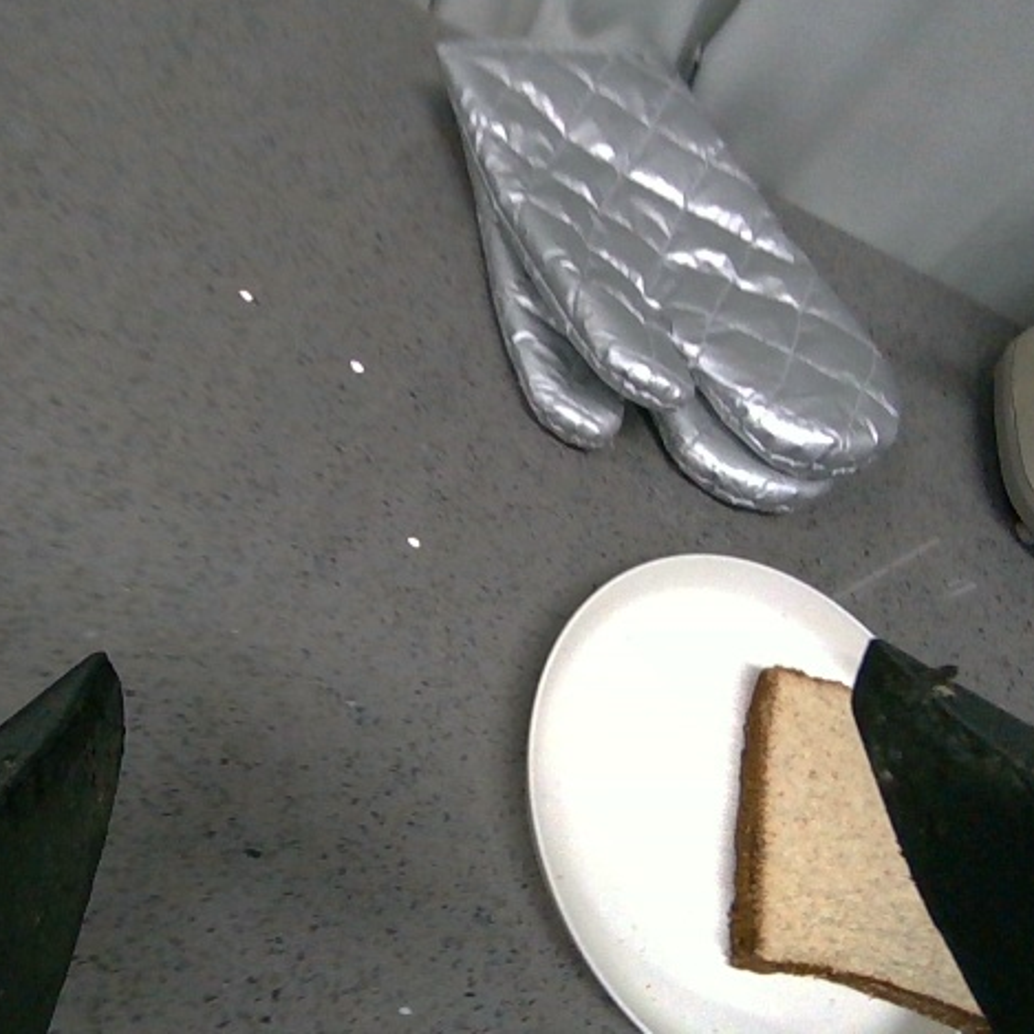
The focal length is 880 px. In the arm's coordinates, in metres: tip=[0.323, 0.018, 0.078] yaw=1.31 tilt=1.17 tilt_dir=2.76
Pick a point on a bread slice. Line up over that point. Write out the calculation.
Bread slice: at (830, 907)
Where the gripper would land: (224, 957)
Offset right in the image ≈ 0.202 m
Offset up in the image ≈ 0.025 m
Image right, in the arm's axes = (cos(yaw), sin(yaw)) = (cos(1.31), sin(1.31)) = (0.258, 0.966)
Image up, in the arm's axes = (-sin(yaw), cos(yaw)) = (-0.966, 0.258)
Move = offset right × image right + offset up × image up = 0.202 × (0.258, 0.966) + 0.025 × (-0.966, 0.258) = (0.028, 0.202) m
Goal = tip + move = (0.323, 0.018) + (0.028, 0.202) = (0.351, 0.220) m
Length of the move = √(0.028² + 0.202²) = 0.204 m
Lined up already (within 0.02 m)? 0.204 ≥ 0.02, so no
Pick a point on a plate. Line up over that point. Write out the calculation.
Plate: at (653, 669)
Where the gripper would land: (224, 957)
Offset right in the image ≈ 0.152 m
Offset up in the image ≈ 0.110 m
Image right, in the arm's axes = (cos(yaw), sin(yaw)) = (cos(1.31), sin(1.31)) = (0.258, 0.966)
Image up, in the arm's axes = (-sin(yaw), cos(yaw)) = (-0.966, 0.258)
Move = offset right × image right + offset up × image up = 0.152 × (0.258, 0.966) + 0.110 × (-0.966, 0.258) = (-0.067, 0.175) m
Goal = tip + move = (0.323, 0.018) + (-0.067, 0.175) = (0.256, 0.193) m
Length of the move = √((-0.067)² + 0.175²) = 0.187 m
Lined up already (within 0.02 m)? 0.187 ≥ 0.02, so no
